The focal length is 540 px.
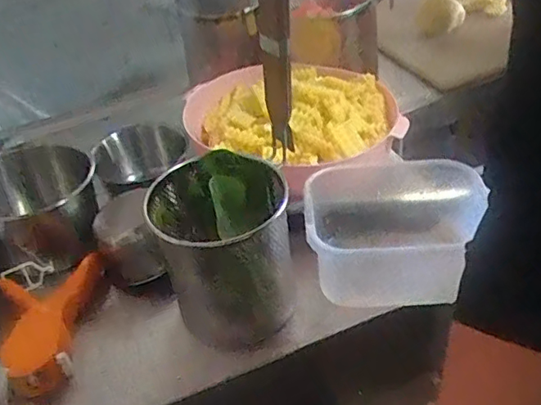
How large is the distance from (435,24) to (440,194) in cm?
48.6

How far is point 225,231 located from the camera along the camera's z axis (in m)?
0.547

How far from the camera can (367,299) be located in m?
0.567

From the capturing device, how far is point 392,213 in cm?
65.2

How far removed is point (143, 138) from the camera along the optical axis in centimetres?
74.8

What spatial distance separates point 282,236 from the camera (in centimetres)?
52.2

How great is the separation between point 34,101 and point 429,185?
31.35 inches

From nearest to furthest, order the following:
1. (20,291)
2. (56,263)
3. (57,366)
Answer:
(57,366)
(20,291)
(56,263)

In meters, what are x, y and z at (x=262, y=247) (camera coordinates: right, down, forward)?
(-0.008, 0.042, 0.506)

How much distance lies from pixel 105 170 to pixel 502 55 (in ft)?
2.450

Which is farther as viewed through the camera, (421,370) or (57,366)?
(421,370)

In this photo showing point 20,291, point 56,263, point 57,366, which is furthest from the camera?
point 56,263

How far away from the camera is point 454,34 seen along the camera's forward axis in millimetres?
998

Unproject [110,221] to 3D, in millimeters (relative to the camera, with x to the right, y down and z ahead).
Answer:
(-192, 23, 652)

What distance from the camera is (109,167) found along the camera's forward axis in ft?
2.486

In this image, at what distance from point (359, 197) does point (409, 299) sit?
0.131 metres

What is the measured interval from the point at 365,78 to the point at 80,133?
470 millimetres

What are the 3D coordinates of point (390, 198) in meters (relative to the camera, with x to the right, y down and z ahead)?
(0.143, -0.005, 0.641)

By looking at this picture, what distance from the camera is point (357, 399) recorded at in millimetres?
665

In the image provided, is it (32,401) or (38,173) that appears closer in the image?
(32,401)

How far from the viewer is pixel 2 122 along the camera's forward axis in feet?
3.334

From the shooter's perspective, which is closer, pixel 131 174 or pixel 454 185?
pixel 454 185

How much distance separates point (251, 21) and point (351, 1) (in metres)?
0.239
